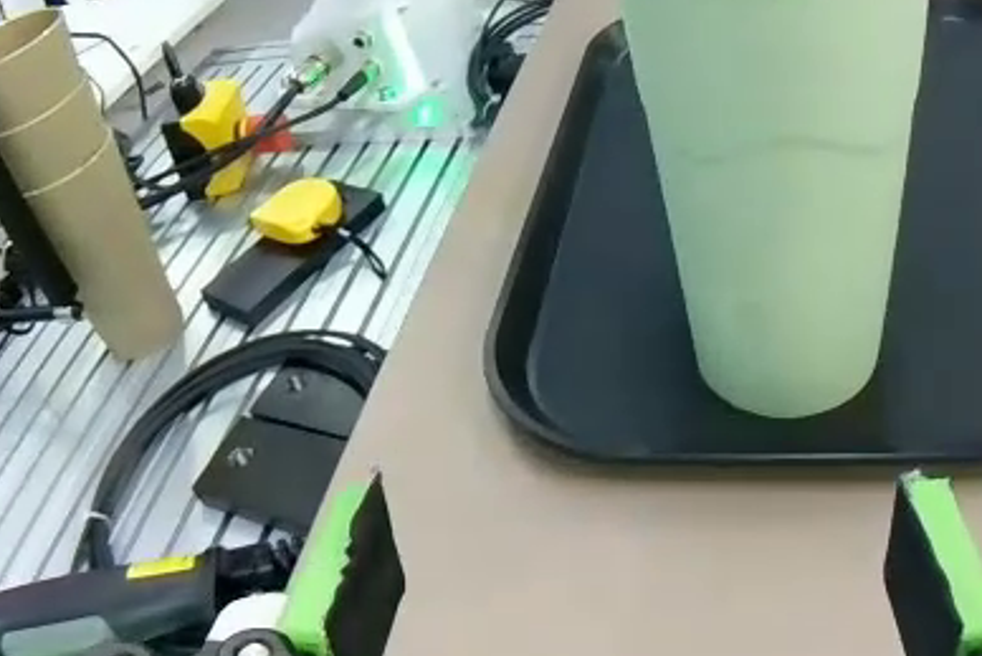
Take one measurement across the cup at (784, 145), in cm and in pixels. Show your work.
Actual size: about 7.5 cm
Edge pixels: (655, 172), (913, 120)
Size in pixels = sqrt((913 - 655)^2 + (172 - 120)^2) = 263 px
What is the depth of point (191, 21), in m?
0.978
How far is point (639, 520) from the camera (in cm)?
28.3
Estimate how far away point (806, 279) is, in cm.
26.2
